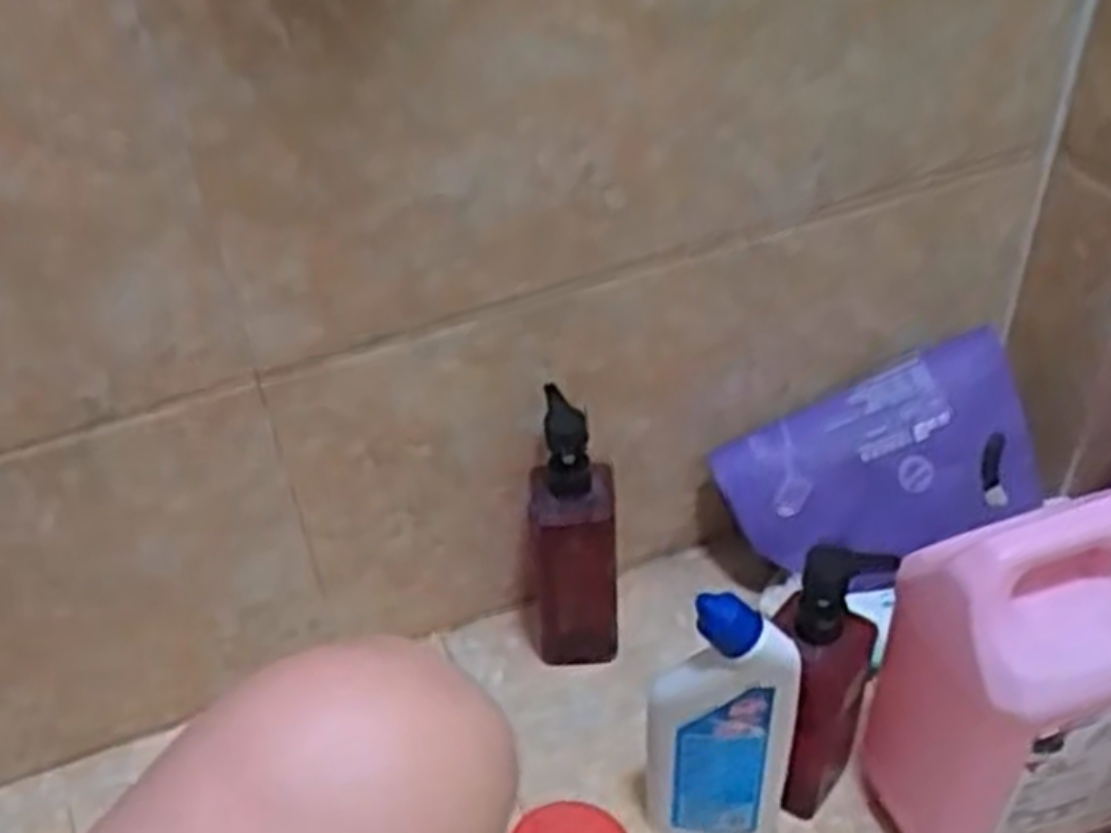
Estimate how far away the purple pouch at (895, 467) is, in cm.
79.0
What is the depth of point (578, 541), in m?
0.727
